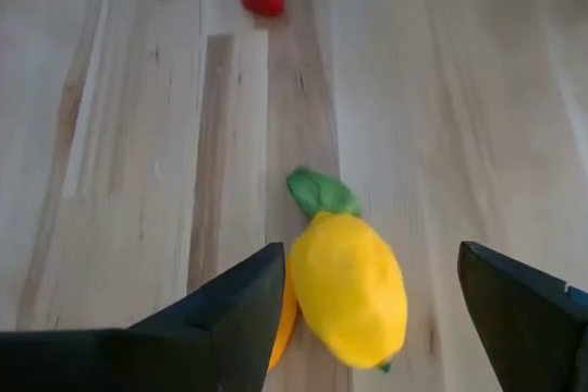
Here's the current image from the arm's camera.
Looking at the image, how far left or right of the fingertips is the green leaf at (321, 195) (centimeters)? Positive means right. -2.2
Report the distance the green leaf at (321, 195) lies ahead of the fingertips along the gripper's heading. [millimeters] 75
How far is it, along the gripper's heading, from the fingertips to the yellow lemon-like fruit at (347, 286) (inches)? 0.9
